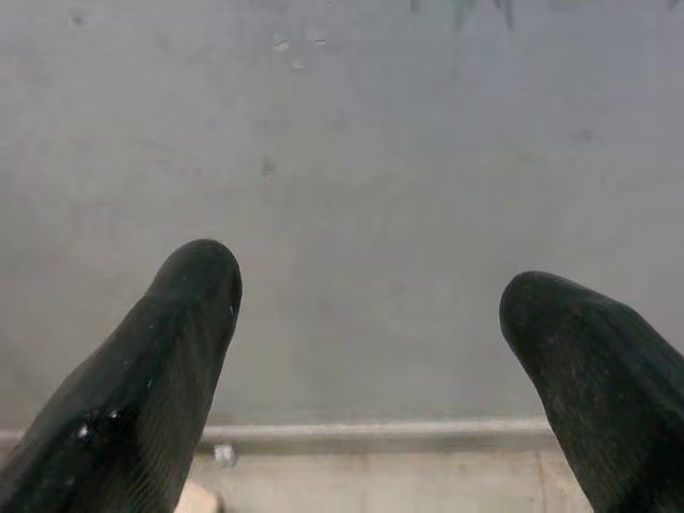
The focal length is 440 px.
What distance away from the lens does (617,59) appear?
0.500 m

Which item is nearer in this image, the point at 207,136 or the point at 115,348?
the point at 115,348

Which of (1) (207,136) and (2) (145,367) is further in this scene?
(1) (207,136)

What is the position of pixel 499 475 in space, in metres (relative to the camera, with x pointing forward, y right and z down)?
(0.915, 0.323, 0.462)

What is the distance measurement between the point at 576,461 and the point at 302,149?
0.534m

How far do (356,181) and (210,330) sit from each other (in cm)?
53.0

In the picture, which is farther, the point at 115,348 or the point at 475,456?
the point at 475,456

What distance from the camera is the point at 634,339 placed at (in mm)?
69

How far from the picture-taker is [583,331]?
0.076 metres

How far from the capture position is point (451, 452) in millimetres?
954

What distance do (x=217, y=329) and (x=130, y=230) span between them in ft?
2.096

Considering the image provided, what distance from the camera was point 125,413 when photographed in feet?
0.186

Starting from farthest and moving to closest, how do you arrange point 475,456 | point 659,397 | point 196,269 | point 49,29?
1. point 475,456
2. point 49,29
3. point 196,269
4. point 659,397

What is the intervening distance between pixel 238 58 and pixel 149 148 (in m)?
0.175

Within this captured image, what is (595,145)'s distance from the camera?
0.562 metres

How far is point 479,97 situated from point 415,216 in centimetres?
18.0

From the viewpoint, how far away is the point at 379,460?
954 mm

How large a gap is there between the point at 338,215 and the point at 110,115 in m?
0.321

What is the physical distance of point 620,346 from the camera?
6.9 cm

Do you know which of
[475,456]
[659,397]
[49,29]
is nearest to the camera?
[659,397]

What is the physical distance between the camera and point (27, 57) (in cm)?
50.7

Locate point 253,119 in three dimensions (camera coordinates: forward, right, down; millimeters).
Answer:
(549, -117, -173)

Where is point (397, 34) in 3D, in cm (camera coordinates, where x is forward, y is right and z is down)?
(48.9, 5.7, -25.0)
